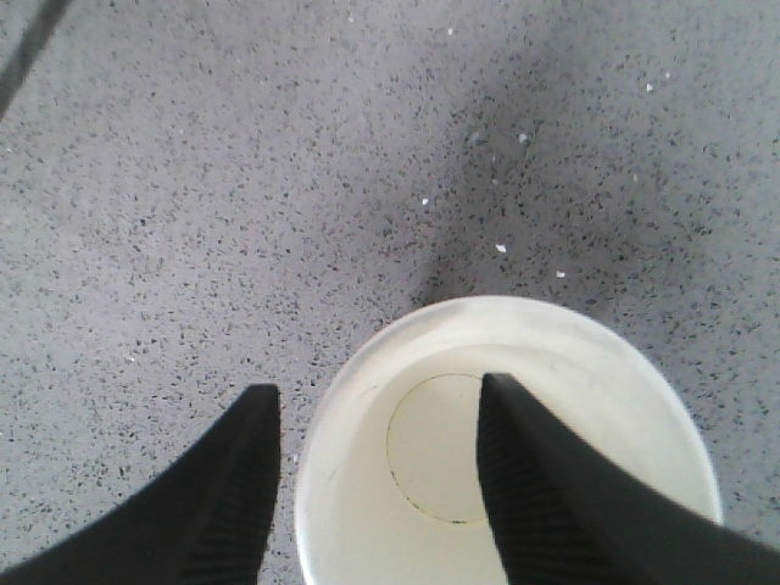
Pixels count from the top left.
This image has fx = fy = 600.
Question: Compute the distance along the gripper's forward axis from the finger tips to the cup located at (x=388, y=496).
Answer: 7.3 cm

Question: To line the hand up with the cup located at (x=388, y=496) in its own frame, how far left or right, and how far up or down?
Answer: Right 0.3 cm, then down 8.9 cm

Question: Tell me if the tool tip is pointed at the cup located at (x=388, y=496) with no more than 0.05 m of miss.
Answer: No

